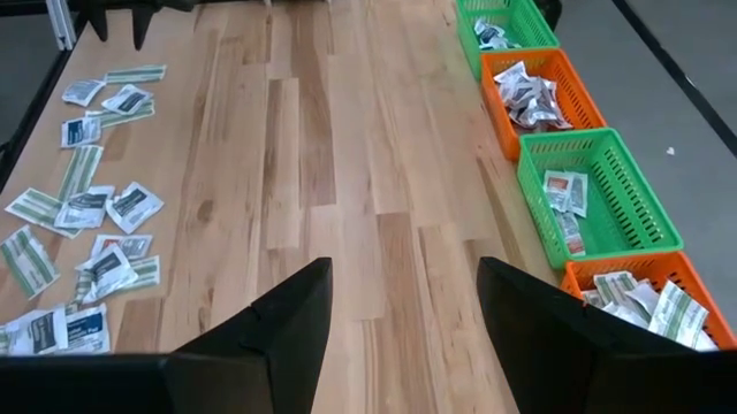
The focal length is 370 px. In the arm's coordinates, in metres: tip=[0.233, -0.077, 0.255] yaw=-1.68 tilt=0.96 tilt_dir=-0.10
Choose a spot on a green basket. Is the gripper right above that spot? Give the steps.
Green basket: pixel (628, 228)
Spot straight below the gripper: (393, 396)
Gap right in the image ≈ 0.254 m
Gap up in the image ≈ 0.159 m
Image right, in the arm's axes = (cos(yaw), sin(yaw)) = (cos(-1.68), sin(-1.68)) = (-0.109, -0.994)
Image up, in the arm's axes = (-sin(yaw), cos(yaw)) = (0.994, -0.109)
Move = gap right · image right + gap up · image up = 0.254 · (-0.109, -0.994) + 0.159 · (0.994, -0.109) = (0.130, -0.270) m
New position = tip + move = (0.233, -0.077) + (0.130, -0.270) = (0.363, -0.347) m
Length of the move = √(0.130² + (-0.270)²) = 0.300 m
Lined up (within 0.02 m)? 0.300 ≥ 0.02, so no
